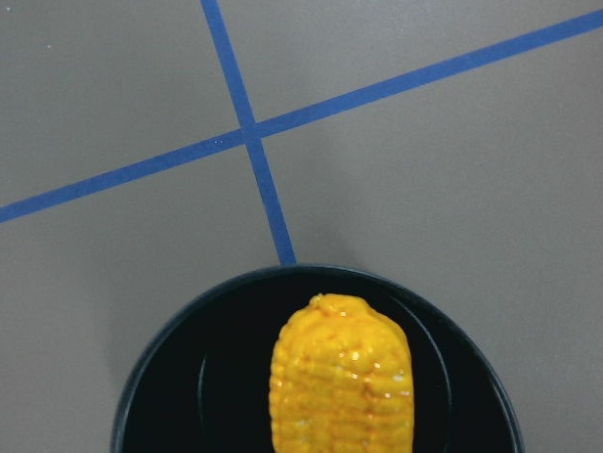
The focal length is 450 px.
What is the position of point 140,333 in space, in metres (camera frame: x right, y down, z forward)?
(-0.103, 0.068, 0.288)

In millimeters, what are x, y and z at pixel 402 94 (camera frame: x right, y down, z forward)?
(61, -80, 273)

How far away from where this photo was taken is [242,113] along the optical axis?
283 millimetres

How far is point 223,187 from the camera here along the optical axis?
0.931 feet

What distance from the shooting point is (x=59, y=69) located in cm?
29.6

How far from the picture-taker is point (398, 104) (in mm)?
273

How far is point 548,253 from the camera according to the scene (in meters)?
0.264

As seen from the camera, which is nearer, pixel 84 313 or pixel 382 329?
pixel 382 329

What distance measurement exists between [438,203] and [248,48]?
0.152 metres

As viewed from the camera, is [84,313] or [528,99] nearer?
[528,99]

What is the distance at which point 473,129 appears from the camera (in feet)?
0.882

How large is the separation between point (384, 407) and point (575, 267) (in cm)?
16.5

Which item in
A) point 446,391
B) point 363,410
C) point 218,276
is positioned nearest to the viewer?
point 363,410

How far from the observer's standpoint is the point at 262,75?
0.925 feet

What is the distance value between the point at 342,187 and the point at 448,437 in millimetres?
157

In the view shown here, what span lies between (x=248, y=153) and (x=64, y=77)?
13.4 cm

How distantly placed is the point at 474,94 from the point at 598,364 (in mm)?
173

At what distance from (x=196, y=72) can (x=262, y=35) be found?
0.156 feet

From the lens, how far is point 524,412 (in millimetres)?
265

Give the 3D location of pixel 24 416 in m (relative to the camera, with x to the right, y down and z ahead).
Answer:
(-0.181, 0.124, 0.295)

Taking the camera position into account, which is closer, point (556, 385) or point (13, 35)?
point (556, 385)

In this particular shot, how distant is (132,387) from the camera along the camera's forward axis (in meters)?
0.195

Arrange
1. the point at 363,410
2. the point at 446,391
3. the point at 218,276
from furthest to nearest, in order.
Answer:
the point at 218,276
the point at 446,391
the point at 363,410
